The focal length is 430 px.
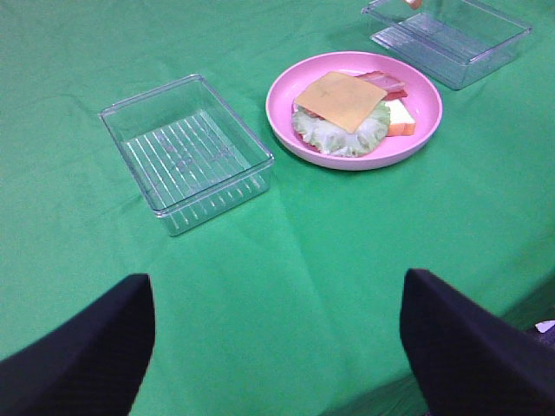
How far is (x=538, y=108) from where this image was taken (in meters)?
0.538

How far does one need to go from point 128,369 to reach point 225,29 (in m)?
0.686

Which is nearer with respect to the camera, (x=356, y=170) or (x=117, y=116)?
(x=356, y=170)

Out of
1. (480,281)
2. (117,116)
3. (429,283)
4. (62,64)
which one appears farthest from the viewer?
(62,64)

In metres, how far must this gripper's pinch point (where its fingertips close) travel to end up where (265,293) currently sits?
0.280

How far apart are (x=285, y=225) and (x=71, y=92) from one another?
0.393 m

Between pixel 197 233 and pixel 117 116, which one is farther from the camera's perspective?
pixel 117 116

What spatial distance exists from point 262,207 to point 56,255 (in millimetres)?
213

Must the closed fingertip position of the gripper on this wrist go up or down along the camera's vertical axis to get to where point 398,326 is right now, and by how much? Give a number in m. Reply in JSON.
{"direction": "down", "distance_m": 0.085}

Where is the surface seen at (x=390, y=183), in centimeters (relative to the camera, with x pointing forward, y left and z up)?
(47.1, -12.6, 0.6)

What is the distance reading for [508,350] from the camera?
78 millimetres

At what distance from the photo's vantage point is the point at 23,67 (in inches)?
26.35

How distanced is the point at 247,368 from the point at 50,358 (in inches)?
11.75

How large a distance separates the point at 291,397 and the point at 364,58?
0.435 m

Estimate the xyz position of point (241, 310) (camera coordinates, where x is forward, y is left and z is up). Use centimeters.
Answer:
(38.3, 3.1, -10.9)

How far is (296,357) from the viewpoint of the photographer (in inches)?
13.94

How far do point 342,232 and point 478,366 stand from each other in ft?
1.156

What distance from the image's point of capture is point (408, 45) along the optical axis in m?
0.608

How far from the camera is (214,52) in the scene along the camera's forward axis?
668mm

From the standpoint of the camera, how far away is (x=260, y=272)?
0.408 metres

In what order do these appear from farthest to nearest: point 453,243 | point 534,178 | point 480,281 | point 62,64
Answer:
point 62,64, point 534,178, point 453,243, point 480,281

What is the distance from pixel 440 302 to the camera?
0.097 metres

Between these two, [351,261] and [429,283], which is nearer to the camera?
[429,283]

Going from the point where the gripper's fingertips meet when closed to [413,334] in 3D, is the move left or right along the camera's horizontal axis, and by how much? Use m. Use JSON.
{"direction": "right", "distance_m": 0.036}

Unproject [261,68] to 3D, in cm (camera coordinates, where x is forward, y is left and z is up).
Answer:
(63.2, 2.1, 17.8)

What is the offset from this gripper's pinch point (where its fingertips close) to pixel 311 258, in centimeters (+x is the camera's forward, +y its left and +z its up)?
(29.4, -3.5, -3.6)

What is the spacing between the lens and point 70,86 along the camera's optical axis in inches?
24.75
